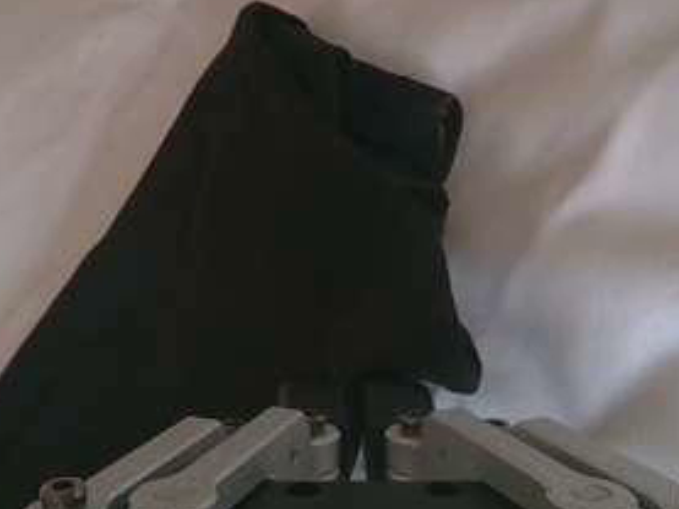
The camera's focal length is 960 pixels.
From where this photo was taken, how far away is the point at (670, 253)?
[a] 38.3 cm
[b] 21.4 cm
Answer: b
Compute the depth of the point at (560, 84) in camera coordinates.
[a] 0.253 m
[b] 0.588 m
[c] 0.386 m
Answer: a
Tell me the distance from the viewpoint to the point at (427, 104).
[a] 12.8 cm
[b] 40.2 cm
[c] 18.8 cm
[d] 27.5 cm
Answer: d
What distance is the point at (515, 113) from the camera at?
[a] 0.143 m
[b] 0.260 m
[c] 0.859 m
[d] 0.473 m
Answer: b
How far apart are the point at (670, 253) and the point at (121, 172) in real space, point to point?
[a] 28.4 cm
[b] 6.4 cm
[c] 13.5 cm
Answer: a
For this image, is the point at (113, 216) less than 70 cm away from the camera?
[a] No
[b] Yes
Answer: b
